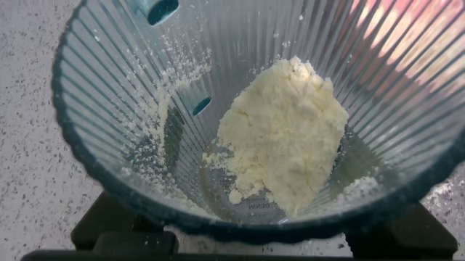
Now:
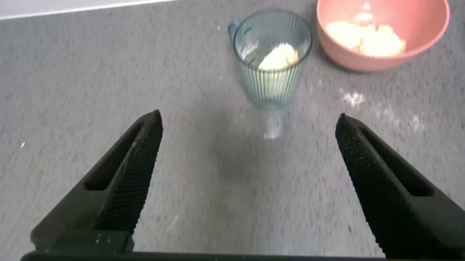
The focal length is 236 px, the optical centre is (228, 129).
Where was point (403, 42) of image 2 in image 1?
out of view
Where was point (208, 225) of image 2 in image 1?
out of view
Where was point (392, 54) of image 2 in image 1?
out of view
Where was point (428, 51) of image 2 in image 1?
out of view
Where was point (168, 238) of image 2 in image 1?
out of view
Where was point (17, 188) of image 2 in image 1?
out of view
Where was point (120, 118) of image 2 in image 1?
out of view
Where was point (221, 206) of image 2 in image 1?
out of view
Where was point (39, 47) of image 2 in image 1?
out of view
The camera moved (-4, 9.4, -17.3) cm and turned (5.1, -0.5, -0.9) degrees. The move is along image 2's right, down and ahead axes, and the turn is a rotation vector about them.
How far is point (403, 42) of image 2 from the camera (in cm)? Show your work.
Same point in image 1: out of view, so can't triangulate
Depth ≈ 30.8 cm
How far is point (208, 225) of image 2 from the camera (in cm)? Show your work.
Same point in image 1: out of view, so can't triangulate
Depth ≈ 29.5 cm
